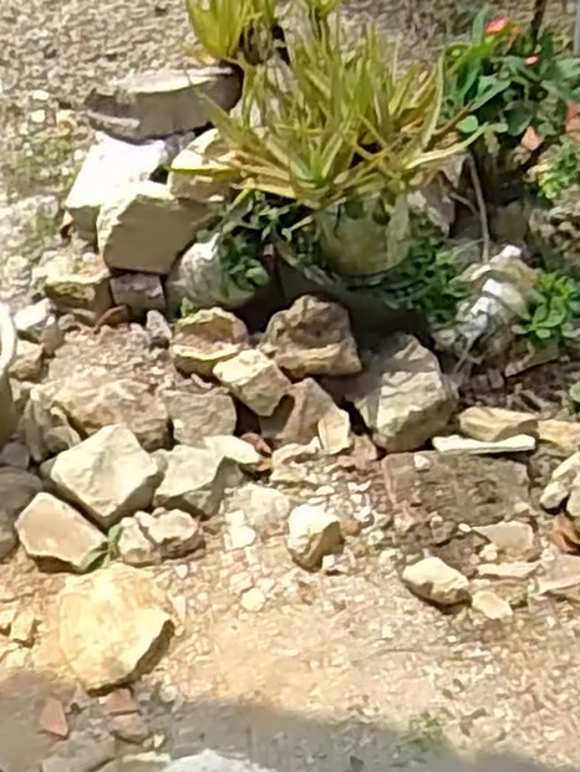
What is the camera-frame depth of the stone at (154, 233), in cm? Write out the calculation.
Opposite edges: (96, 219), (208, 218)
Actual span parallel to the image plane ≈ 22.1 cm
Span in the image = √((208 - 96)² + (219 - 218)²) = 112 px
Focal length ≈ 850 px
Distance = focal length × actual span / span in the image = 850 × 22.1 / 112 = 167.7 cm
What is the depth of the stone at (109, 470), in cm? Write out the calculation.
Opposite edges: (68, 499), (149, 452)
Actual span parallel to the image plane ≈ 15.6 cm
Span in the image = √((149 - 68)² + (499 - 452)²) = 94 px
Distance = focal length × actual span / span in the image = 850 × 15.6 / 94 = 141.1 cm
